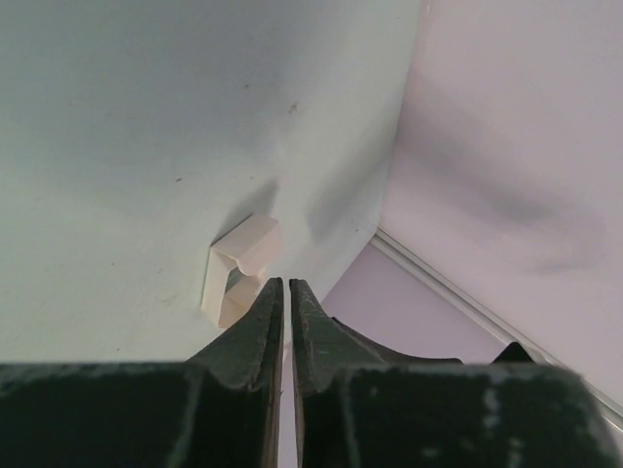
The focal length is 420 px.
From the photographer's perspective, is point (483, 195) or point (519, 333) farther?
point (519, 333)

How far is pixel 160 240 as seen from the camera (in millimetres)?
131

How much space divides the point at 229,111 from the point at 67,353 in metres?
0.091

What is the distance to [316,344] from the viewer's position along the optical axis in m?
0.085

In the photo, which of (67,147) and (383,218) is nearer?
(67,147)

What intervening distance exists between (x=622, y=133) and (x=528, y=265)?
0.242 metres

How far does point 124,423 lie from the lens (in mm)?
30

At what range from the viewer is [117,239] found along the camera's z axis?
11.1cm

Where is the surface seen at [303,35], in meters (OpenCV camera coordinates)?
(-0.003, -0.059, 0.124)

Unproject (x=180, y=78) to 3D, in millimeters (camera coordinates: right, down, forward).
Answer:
(-30, -35, 93)

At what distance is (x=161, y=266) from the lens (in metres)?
0.143

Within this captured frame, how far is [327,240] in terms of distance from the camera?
38.5 centimetres

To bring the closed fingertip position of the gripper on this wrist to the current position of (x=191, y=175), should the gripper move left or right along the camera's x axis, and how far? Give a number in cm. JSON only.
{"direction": "left", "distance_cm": 2.6}

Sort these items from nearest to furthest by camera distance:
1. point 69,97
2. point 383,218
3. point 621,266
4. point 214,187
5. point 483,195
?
point 69,97 → point 214,187 → point 621,266 → point 483,195 → point 383,218

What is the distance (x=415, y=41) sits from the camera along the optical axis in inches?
8.71

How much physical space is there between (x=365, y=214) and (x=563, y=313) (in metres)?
0.236

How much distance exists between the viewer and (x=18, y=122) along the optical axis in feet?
0.219

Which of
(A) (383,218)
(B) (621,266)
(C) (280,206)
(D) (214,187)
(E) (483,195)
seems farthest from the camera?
(A) (383,218)

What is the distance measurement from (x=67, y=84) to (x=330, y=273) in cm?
50.7

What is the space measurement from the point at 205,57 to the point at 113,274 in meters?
0.068

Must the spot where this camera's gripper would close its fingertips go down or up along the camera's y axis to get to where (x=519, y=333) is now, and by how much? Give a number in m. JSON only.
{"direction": "down", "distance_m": 0.148}

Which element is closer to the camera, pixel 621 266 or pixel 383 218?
pixel 621 266

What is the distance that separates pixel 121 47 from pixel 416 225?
51.9 cm

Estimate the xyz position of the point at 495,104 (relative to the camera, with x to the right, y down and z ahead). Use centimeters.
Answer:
(10.0, -7.0, 23.1)

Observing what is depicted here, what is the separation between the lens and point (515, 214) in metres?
0.334

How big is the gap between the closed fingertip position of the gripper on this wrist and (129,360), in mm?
81

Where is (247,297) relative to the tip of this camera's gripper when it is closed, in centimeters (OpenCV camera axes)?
(-2.4, 1.5, 6.7)
